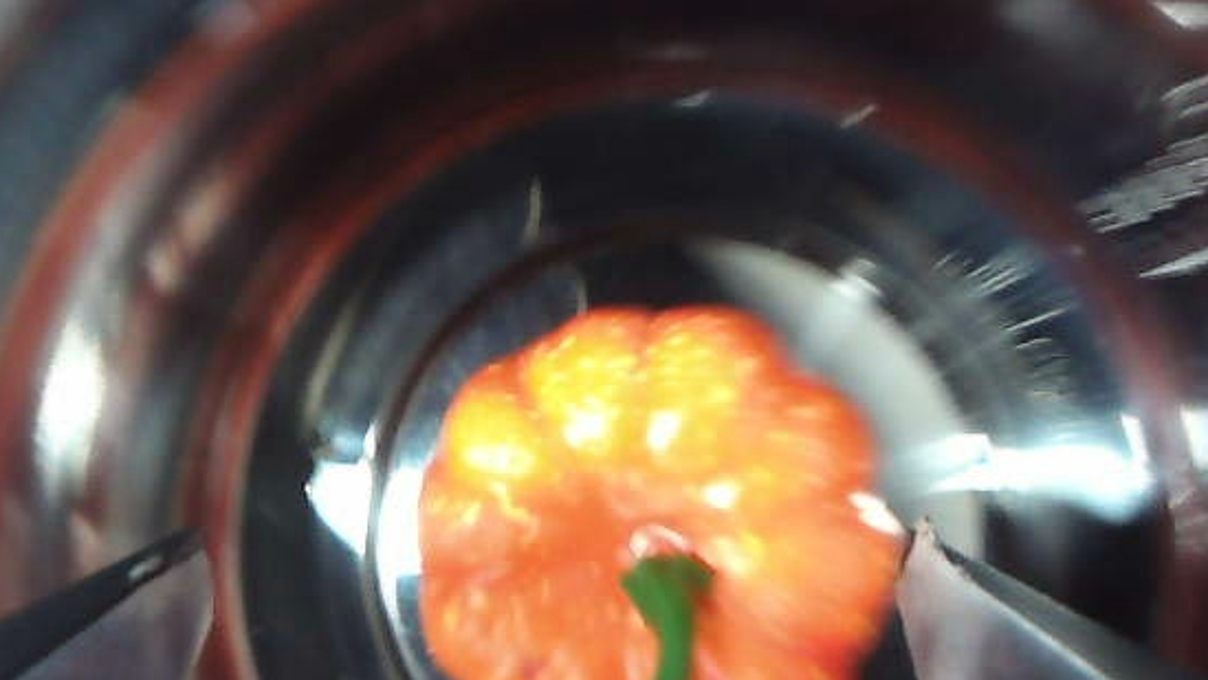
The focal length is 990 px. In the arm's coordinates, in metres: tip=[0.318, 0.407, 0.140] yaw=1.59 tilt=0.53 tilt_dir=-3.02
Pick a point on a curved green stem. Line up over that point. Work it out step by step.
Curved green stem: at (667, 601)
Where the gripper would land: (561, 553)
Gap right in the image ~ 0.015 m
Gap up in the image ~ -0.006 m
Image right, in the arm's axes = (cos(yaw), sin(yaw)) = (cos(1.59), sin(1.59)) = (-0.019, 1.000)
Image up, in the arm's axes = (-sin(yaw), cos(yaw)) = (-1.000, -0.019)
Move = gap right * image right + gap up * image up = 0.015 * (-0.019, 1.000) + (-0.006) * (-1.000, -0.019) = (0.006, 0.015) m
Target = tip + move = (0.318, 0.407) + (0.006, 0.015) = (0.324, 0.422) m
Distance to move = sqrt(0.006**2 + 0.015**2) = 0.016 m
Lined up before the move (within 0.02 m)? 0.016 < 0.02, so yes
